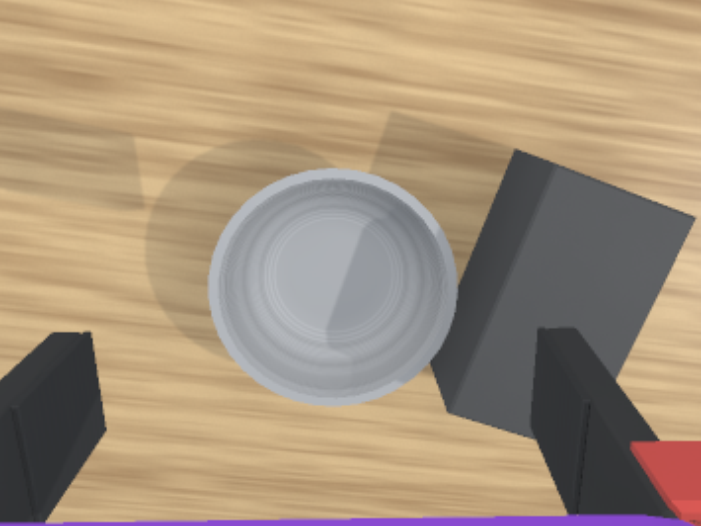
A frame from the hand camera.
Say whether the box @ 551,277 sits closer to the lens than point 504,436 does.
yes
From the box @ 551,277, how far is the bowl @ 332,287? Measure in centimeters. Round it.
Close to 7 cm.
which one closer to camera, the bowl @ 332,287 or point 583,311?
The closer one is point 583,311.
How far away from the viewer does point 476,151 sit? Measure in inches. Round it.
I'd estimate 9 in.
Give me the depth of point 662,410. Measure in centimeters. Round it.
Roughly 25 cm from the viewpoint.
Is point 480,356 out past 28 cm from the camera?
no
